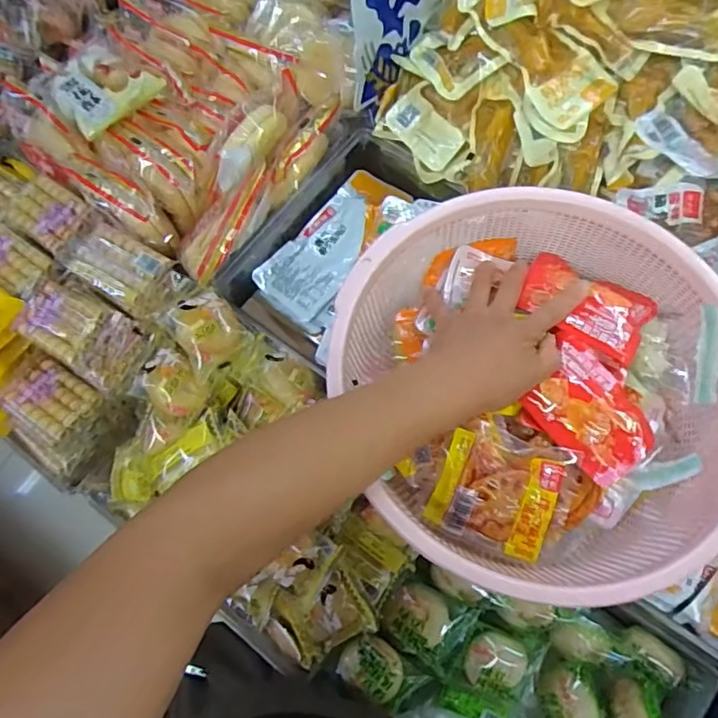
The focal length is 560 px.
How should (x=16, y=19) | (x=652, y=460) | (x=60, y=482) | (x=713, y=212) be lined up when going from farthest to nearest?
(x=16, y=19) > (x=60, y=482) > (x=713, y=212) > (x=652, y=460)

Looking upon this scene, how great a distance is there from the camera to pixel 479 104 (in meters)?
0.577

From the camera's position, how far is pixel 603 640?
21.33 inches

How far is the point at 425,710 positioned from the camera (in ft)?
1.780

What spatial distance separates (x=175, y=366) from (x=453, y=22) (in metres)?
0.428

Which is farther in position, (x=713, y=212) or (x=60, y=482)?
(x=60, y=482)

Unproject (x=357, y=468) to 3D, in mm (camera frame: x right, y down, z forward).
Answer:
(-1, 64, 328)

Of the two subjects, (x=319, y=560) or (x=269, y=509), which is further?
(x=319, y=560)

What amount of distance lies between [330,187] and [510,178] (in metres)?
0.201

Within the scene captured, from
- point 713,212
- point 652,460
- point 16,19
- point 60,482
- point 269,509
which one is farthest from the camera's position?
point 16,19

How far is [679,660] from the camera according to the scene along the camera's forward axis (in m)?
0.535

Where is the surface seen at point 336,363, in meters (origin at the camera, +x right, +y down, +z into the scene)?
(-0.017, 0.004, 0.409)

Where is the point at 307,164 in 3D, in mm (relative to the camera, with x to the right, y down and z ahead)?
(-52, -194, 562)

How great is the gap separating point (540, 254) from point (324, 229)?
23.0cm

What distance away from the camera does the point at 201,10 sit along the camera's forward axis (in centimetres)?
64.0

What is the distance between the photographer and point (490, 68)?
56.6cm

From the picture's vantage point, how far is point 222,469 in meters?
0.295

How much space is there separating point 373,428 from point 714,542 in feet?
0.800

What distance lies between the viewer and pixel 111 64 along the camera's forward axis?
54.7 cm

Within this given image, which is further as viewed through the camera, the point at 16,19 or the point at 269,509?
the point at 16,19

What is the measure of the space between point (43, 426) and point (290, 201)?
1.071 ft

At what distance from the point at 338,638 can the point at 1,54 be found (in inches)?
28.76

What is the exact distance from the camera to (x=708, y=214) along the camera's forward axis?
1.710ft
